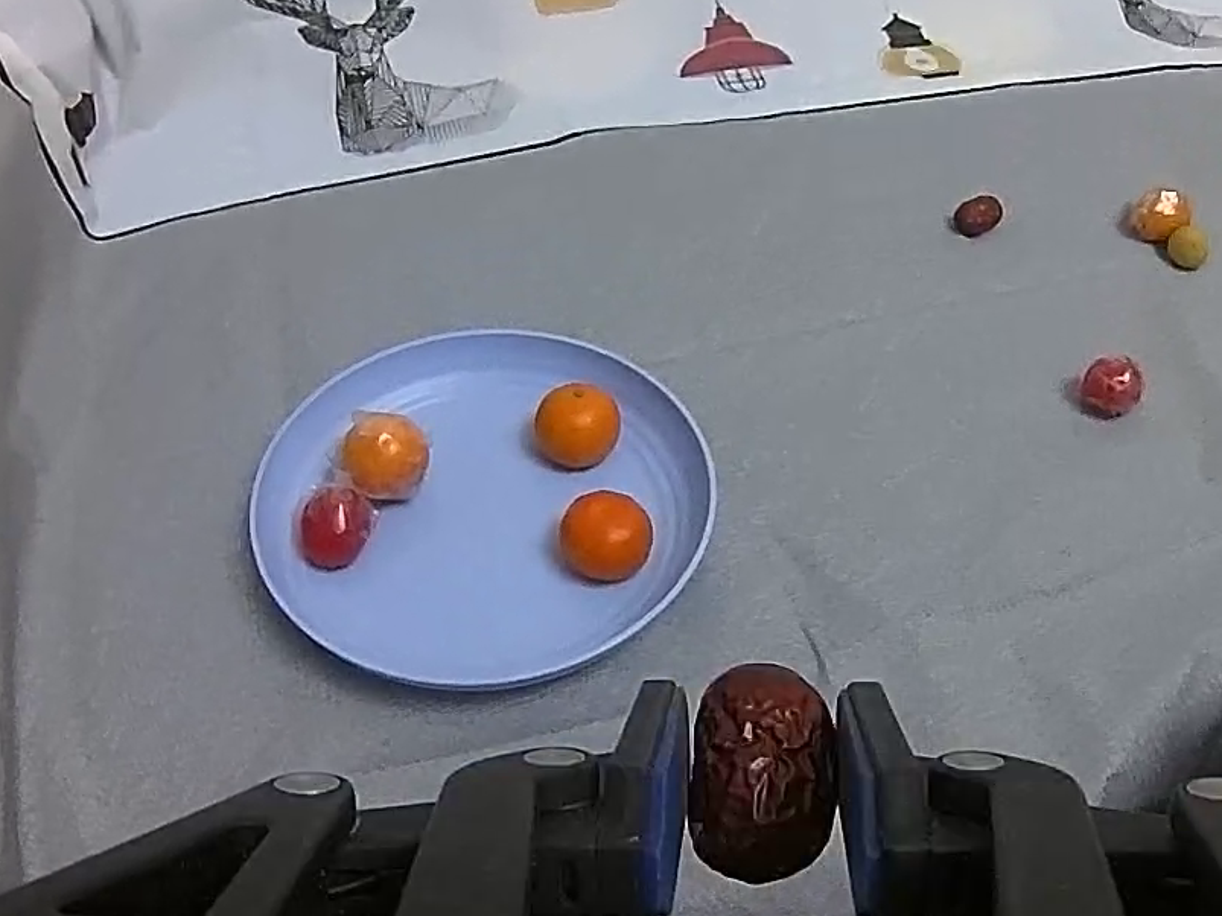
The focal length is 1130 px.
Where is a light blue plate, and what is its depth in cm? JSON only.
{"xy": [437, 624], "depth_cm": 44.5}
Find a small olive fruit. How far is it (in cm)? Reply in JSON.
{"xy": [1189, 248], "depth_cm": 65.6}
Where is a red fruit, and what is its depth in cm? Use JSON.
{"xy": [330, 524], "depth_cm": 44.8}
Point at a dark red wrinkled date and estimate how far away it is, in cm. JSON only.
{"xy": [763, 767], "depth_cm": 12.8}
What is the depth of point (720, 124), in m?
0.734
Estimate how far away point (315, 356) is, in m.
0.555
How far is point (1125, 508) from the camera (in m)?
0.519
